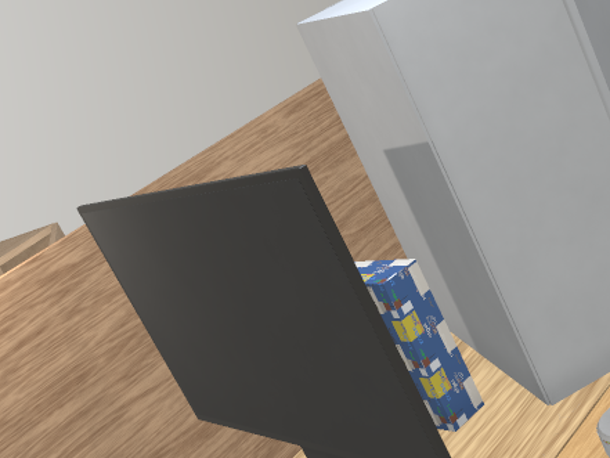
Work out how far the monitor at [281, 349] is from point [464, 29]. Roughly 40.9 centimetres.
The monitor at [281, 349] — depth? Roughly 107.2 centimetres.
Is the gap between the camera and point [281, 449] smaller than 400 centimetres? Yes.
